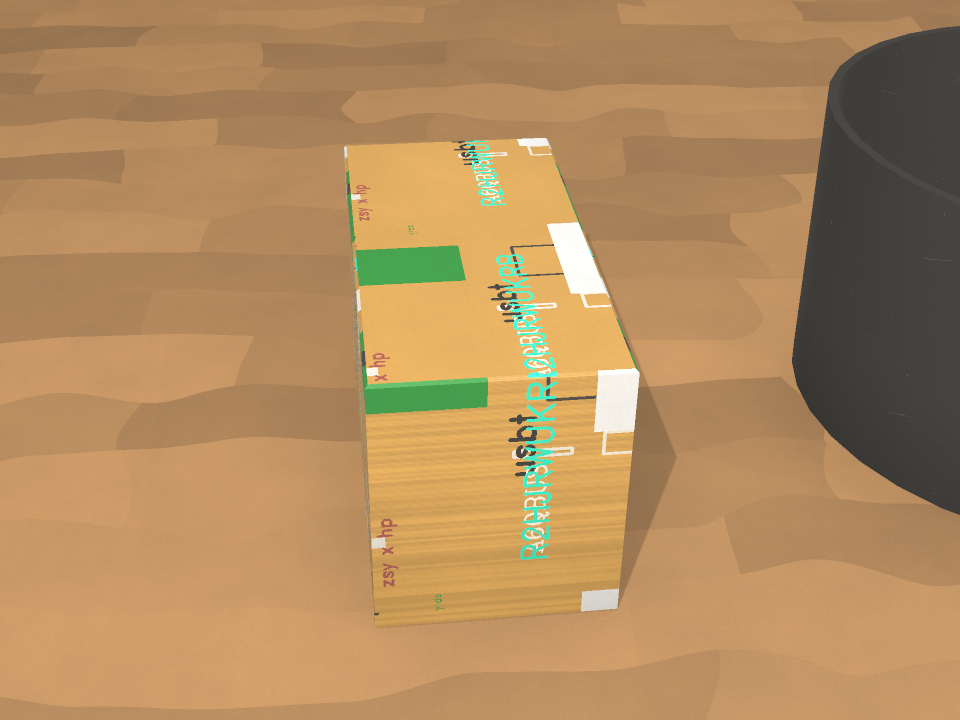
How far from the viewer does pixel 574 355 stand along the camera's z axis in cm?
31.3

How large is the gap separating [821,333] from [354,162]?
15.4 centimetres

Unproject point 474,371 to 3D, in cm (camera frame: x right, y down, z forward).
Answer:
(-0.1, 0.3, 30.7)

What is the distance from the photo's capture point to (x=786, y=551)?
372mm

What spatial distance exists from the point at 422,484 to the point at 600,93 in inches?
14.74

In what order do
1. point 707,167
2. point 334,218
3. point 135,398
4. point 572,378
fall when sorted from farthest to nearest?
point 707,167, point 334,218, point 135,398, point 572,378

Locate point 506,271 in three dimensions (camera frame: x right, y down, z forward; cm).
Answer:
(0.7, -2.3, 34.6)

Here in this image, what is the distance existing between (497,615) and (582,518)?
0.124 ft

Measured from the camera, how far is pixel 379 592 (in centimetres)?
33.7

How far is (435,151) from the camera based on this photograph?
1.338ft

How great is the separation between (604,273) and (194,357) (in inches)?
6.17

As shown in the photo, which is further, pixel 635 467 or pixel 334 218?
pixel 334 218

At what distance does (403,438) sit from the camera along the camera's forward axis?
1.021 feet

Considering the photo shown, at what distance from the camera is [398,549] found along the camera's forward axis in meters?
0.330

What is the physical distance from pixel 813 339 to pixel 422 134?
0.248 m

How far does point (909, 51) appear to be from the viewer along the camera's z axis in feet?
1.474

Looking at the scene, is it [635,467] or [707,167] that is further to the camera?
[707,167]

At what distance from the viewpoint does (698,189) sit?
56.2 cm

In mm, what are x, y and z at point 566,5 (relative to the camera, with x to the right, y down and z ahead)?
(50, -204, 758)

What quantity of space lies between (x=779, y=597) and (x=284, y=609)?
133 mm

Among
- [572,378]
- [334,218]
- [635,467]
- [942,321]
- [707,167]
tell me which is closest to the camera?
[572,378]

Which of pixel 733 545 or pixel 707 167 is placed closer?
pixel 733 545

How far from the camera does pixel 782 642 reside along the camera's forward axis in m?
0.343
